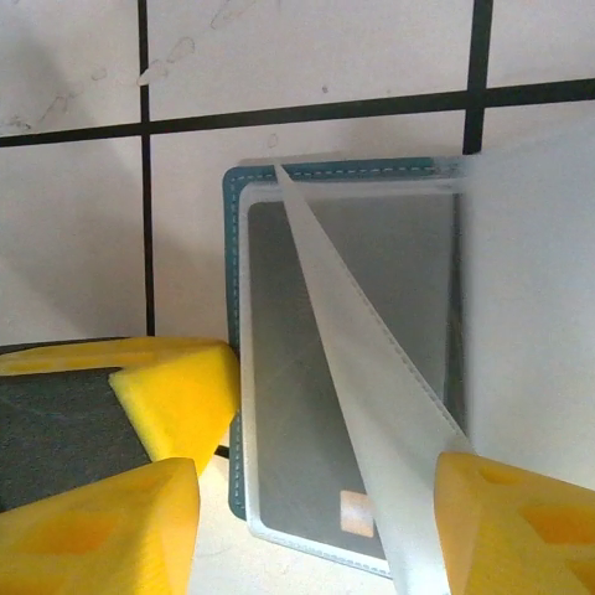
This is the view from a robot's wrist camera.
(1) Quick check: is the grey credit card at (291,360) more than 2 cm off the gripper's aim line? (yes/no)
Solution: No.
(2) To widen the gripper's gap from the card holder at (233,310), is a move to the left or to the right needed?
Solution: Right.
